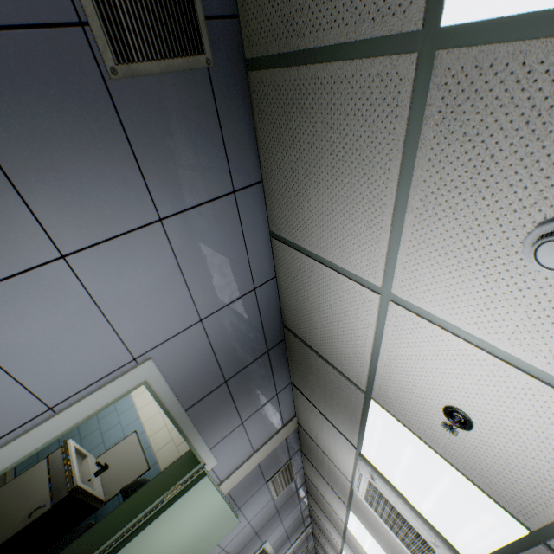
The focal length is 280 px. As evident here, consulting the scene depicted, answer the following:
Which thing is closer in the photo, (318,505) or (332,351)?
(332,351)

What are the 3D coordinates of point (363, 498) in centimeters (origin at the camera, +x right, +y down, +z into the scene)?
(94, 238, 298)

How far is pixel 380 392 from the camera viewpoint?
74.2 inches

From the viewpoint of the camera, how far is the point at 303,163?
1455 mm

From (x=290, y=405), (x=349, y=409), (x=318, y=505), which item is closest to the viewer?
(x=349, y=409)

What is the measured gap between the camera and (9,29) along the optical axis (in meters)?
0.95

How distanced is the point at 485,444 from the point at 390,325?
2.32ft

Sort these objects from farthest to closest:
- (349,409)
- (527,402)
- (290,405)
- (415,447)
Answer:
(290,405) > (349,409) > (415,447) > (527,402)

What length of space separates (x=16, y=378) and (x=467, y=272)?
2.17 m

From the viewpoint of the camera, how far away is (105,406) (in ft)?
6.00

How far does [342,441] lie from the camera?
9.43 ft

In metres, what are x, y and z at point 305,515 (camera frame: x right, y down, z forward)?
(0.71, 5.88, 6.82)

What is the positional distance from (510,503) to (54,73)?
2833mm

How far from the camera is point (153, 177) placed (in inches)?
56.3

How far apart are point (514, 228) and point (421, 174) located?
1.13 feet

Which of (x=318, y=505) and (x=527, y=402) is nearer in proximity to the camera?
(x=527, y=402)

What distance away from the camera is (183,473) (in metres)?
2.79

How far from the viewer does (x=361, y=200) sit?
1.27m

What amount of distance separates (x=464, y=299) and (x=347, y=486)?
3418 mm

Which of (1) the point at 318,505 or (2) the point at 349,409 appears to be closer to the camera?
(2) the point at 349,409

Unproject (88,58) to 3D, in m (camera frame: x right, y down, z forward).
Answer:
(-0.75, -0.87, 1.10)

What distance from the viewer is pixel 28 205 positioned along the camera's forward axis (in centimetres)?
117

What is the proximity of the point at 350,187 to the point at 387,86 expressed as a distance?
1.34 ft
